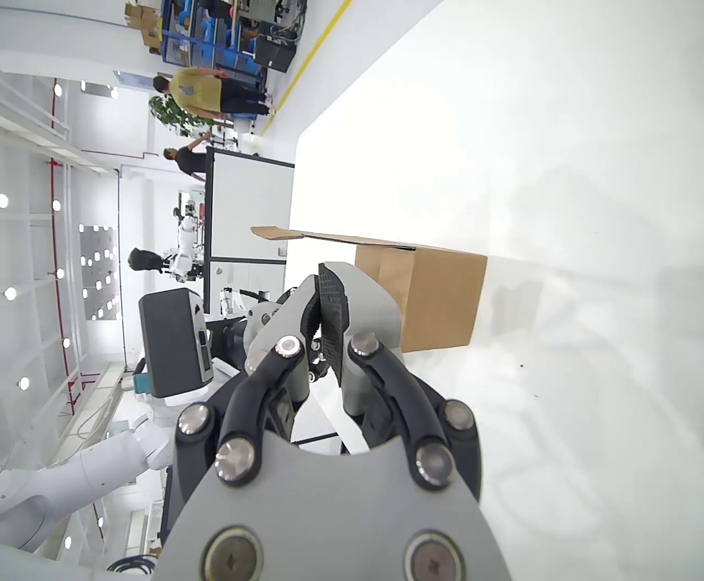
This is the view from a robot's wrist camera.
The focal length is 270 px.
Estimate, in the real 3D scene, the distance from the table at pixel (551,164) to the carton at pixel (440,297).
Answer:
0.118 meters
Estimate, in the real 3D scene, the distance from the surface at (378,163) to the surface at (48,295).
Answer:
6.994 meters
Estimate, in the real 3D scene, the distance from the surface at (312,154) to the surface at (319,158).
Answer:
0.059 meters
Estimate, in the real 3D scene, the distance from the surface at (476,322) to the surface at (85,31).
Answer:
6.197 meters
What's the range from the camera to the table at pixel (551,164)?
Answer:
0.166 meters
